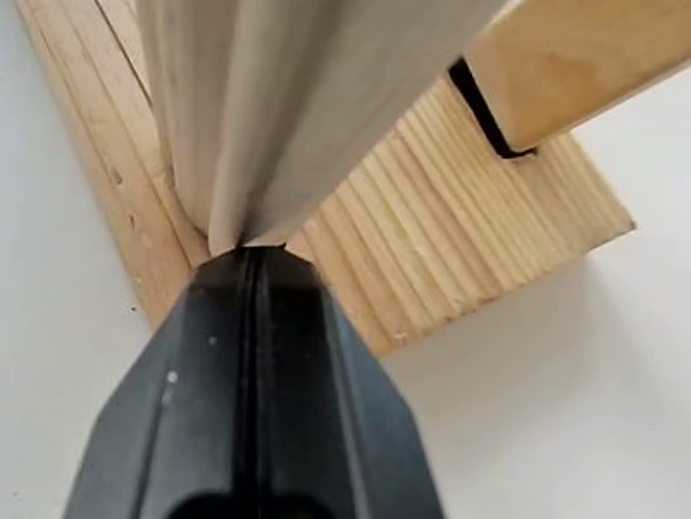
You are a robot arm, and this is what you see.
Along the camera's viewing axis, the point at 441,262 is 5.4 in out.
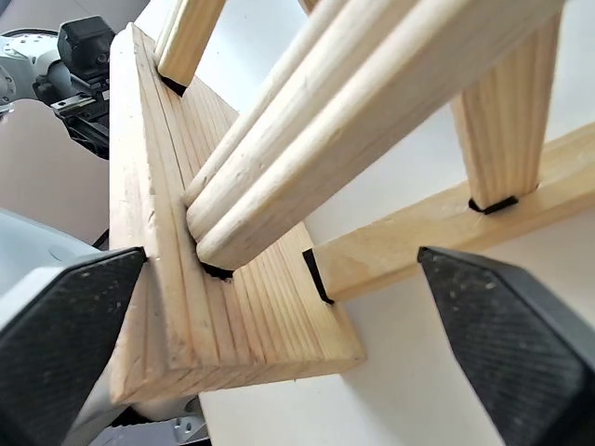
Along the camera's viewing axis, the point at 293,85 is 3.1 in out.
